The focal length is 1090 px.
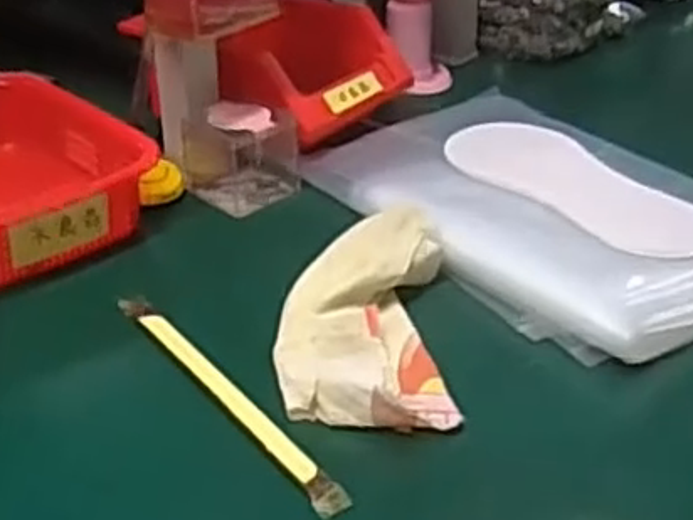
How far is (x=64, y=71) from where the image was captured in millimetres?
1039

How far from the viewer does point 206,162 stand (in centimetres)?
74.0

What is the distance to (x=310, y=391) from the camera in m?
0.528

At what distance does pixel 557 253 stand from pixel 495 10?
0.399 m

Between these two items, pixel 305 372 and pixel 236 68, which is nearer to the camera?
pixel 305 372

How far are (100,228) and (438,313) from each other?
0.699 ft

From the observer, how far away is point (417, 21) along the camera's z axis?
89.3 centimetres

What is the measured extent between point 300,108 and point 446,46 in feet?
0.774

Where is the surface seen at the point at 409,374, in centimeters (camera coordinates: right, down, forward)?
(3.1, 5.7, 55.5)

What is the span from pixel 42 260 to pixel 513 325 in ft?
0.906

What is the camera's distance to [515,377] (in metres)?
0.555

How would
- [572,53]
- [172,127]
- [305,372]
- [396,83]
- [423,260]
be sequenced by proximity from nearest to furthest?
[305,372] < [423,260] < [172,127] < [396,83] < [572,53]

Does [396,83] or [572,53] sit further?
[572,53]

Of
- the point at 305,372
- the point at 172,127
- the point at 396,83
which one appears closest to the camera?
the point at 305,372

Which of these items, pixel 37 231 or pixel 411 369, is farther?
pixel 37 231

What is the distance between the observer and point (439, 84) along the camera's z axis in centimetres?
92.0

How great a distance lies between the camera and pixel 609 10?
40.96 inches

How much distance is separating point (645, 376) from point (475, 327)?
90 mm

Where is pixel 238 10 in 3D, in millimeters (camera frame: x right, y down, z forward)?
(-66, -151, 650)

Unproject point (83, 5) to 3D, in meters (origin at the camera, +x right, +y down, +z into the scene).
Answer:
(-0.261, -0.253, 1.052)

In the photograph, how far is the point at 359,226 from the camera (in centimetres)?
62.9

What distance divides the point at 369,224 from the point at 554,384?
144 millimetres

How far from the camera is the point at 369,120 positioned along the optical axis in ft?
2.653
